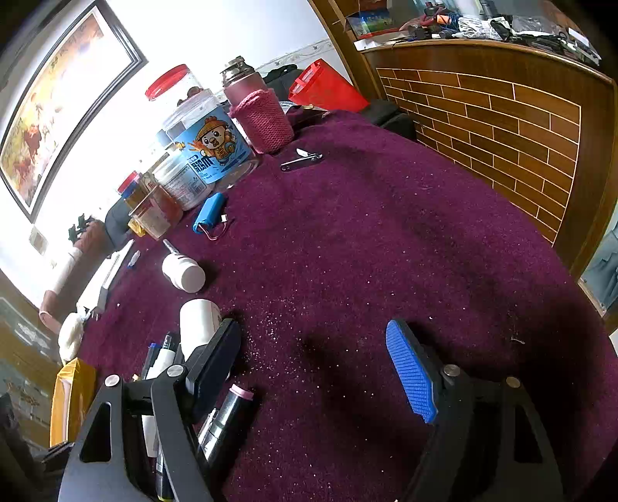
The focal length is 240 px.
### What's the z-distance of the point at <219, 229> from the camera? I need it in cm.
27.9 cm.

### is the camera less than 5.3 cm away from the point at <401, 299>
Nope.

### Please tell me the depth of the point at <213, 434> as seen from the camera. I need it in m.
0.105 m.

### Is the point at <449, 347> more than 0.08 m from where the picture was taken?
Yep.

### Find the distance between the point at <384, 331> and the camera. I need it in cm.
12.1 cm.

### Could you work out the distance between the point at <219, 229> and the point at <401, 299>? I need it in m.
0.232 m.

